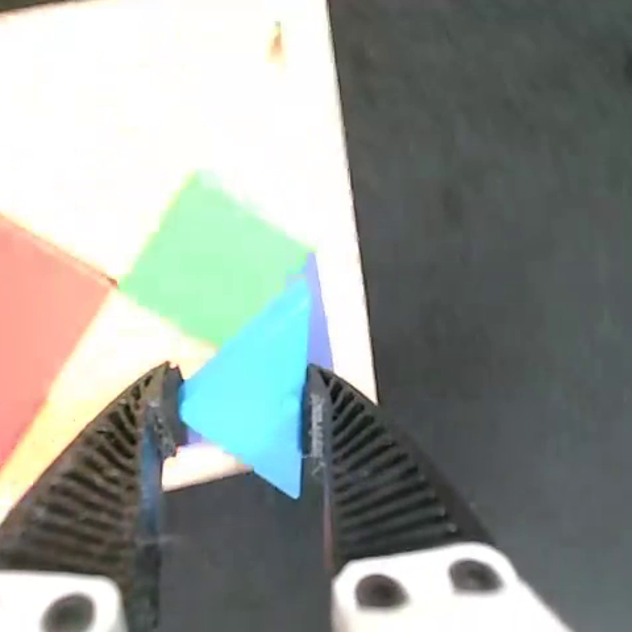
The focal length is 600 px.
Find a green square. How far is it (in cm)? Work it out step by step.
Position in the image: (213, 257)
Endpoints: (172, 321), (253, 211)
Size in the image = √((253 - 172)² + (321 - 211)²) = 137 px
True size ≈ 3.5 cm
Depth = focal length × true size / size in the image = 600 × 3.5 / 137 = 15.3 cm
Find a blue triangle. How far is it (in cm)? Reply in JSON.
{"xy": [253, 387], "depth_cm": 13.8}
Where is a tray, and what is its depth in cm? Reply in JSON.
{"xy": [341, 198], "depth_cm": 16.0}
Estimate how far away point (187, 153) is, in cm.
14.9
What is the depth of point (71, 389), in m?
0.162
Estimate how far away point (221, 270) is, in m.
0.153
